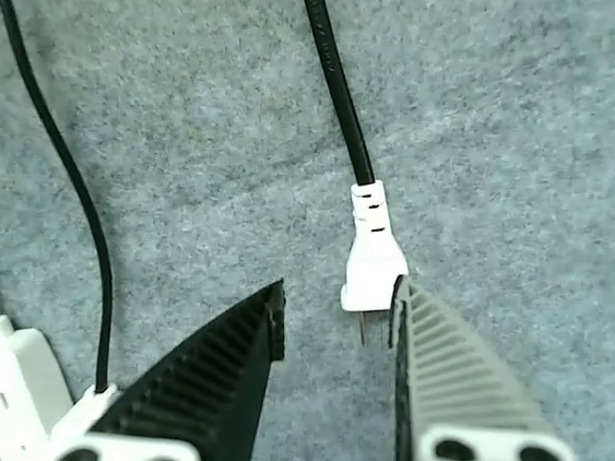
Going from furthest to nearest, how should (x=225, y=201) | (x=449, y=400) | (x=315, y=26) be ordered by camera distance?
1. (x=225, y=201)
2. (x=315, y=26)
3. (x=449, y=400)

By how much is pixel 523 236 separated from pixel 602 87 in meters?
0.046

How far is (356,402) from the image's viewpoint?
0.581 feet

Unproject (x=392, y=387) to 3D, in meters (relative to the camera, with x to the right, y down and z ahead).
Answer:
(0.030, 0.055, 0.173)

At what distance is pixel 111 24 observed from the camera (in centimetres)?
14.4

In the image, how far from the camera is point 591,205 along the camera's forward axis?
0.473 ft

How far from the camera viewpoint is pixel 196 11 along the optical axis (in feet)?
0.459

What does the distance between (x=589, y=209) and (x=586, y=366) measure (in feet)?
0.178

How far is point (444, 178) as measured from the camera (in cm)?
14.7

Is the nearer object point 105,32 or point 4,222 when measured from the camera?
point 105,32

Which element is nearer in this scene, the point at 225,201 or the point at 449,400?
the point at 449,400

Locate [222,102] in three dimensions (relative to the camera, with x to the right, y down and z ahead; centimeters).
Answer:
(-2.5, -3.8, 14.7)

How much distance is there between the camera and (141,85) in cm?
14.8

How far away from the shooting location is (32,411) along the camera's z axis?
0.171m

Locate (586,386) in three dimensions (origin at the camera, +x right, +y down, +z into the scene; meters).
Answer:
(0.093, 0.052, 0.164)

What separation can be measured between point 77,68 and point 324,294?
0.103 m

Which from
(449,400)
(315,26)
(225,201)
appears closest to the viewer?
(449,400)

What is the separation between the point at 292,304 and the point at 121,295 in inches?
2.36

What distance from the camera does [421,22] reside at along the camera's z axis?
0.439ft

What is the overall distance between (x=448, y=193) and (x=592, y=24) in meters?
0.057

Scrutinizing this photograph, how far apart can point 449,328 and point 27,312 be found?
15.1cm

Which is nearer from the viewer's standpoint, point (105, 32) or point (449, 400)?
point (449, 400)

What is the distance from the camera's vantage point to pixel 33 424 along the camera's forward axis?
0.172 m
